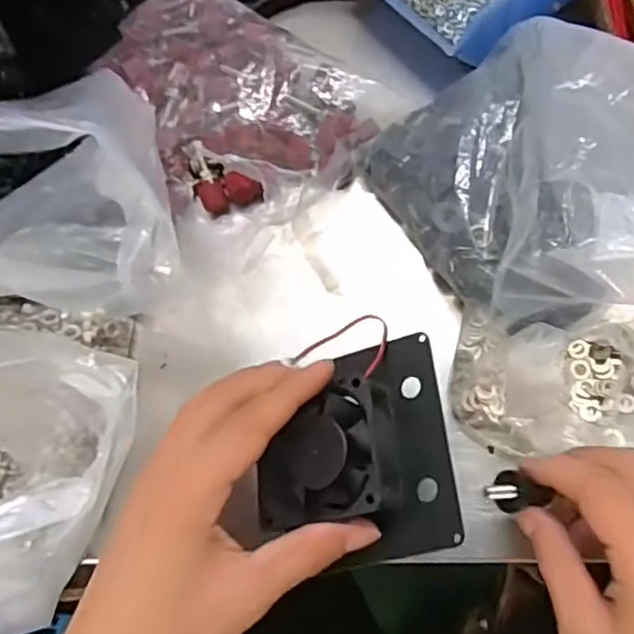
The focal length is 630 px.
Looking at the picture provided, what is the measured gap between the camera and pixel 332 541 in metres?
0.276

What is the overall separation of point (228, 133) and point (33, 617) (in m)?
0.274

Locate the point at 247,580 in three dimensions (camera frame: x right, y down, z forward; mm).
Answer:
(-25, 106, 266)

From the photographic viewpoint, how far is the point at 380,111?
405 millimetres

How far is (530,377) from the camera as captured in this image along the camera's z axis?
0.930 feet

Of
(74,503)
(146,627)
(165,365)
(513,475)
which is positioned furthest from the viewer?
(165,365)

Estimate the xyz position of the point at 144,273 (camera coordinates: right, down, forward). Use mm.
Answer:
(-79, -21, 325)

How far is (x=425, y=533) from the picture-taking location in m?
0.272

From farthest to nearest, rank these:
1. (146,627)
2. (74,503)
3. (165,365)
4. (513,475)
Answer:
(165,365), (74,503), (513,475), (146,627)

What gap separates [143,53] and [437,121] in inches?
7.92

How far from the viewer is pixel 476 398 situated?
0.338 meters

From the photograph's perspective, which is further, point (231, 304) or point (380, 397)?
point (231, 304)

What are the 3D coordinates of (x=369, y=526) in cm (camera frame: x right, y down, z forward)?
(2.5, 9.2, 27.9)

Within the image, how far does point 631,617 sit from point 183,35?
1.340 feet

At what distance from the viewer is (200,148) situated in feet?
1.321

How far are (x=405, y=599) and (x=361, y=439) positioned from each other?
0.785m

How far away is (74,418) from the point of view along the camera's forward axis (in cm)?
35.8

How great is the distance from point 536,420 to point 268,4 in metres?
0.337

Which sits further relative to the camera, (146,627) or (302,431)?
(302,431)

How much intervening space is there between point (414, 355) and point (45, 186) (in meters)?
0.221

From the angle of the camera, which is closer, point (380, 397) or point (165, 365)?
point (380, 397)

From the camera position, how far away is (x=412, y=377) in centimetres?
30.0

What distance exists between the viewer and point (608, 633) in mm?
242
